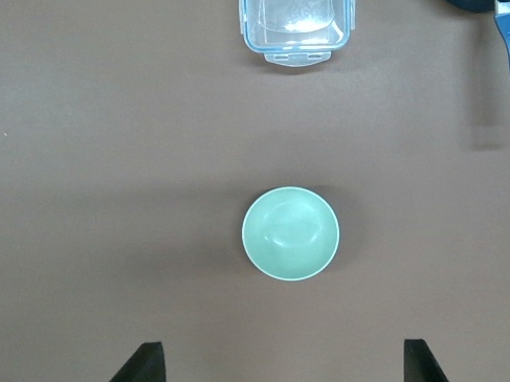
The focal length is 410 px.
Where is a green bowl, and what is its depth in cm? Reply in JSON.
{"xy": [291, 227], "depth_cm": 60.4}
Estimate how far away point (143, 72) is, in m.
0.567
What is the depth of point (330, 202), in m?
0.602
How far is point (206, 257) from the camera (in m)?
0.618
